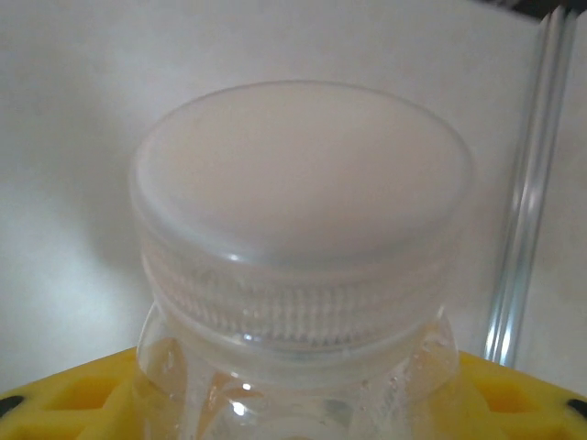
- distance camera pixel (539, 336)
Give it in centimetres. Format: JSON
- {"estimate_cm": 48.5}
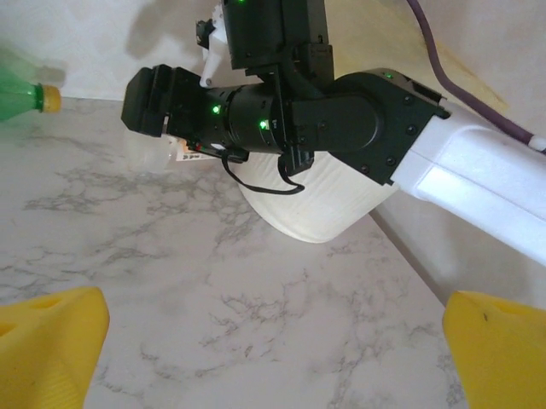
- distance camera pixel (432, 120)
Give it in centimetres. Format: JSON
- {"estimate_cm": 18.7}
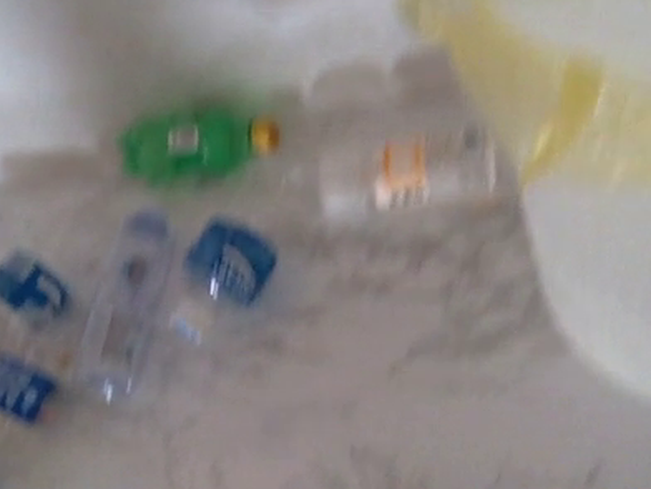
- distance camera pixel (412, 222)
Give it in centimetres. Format: JSON
- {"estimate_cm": 52.9}
